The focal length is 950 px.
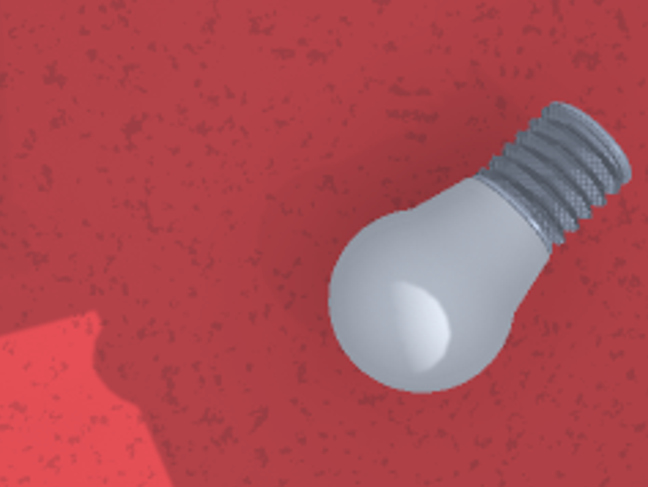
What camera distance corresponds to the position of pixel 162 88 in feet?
0.74

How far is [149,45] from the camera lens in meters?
0.23

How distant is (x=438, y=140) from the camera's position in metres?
0.24

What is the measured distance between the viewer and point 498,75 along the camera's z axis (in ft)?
0.79

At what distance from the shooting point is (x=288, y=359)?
0.783ft

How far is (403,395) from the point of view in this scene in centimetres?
24.4

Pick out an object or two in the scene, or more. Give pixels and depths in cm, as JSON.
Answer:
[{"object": "bulb", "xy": [468, 255], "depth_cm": 20.4}]
